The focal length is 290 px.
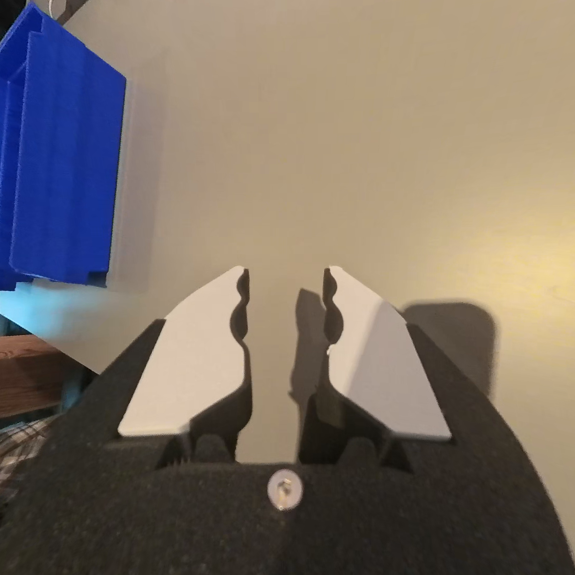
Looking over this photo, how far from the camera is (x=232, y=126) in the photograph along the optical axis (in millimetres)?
271

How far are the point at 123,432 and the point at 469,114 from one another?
0.706ft

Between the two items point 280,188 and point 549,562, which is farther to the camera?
point 280,188

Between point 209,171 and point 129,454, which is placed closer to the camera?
point 129,454

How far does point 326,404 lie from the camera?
2.81 inches

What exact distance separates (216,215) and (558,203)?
24.4cm

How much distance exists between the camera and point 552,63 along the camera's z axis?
144mm

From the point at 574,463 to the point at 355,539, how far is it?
0.513 ft

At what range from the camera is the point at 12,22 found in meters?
1.716

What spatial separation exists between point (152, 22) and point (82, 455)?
490mm

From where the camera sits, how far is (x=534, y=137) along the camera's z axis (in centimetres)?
14.7

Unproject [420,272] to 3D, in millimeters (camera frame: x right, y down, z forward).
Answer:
(80, -9, 173)

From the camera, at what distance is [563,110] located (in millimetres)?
141

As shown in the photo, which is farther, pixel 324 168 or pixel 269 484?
pixel 324 168

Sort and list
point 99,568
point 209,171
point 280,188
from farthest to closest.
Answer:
1. point 209,171
2. point 280,188
3. point 99,568

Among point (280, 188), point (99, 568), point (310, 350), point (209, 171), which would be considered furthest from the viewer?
point (209, 171)

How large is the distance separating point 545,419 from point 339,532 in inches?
5.99

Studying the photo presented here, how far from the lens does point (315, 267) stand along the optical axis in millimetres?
213

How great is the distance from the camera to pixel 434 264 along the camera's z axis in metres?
0.169

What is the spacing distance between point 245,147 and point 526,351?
252 millimetres

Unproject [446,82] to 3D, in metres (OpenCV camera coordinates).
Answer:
(0.094, -0.121, 0.171)

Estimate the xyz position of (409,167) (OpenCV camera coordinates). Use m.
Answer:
(0.076, -0.075, 0.180)

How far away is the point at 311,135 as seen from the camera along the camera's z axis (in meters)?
0.222
